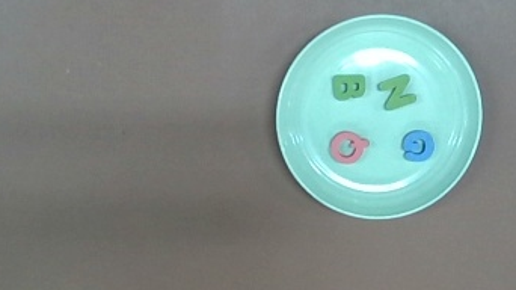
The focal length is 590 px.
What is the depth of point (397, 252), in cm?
60.9
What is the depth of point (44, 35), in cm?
57.3
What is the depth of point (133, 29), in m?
0.572
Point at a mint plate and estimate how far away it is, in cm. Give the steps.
Location: (382, 47)
Edges: (276, 117), (482, 117)
Apparent size = 482 − 276 = 206 px
True size ≈ 19.8 cm
Distance from the camera = focal length × true size ÷ apparent size = 590 × 19.8 ÷ 206 = 56.7 cm
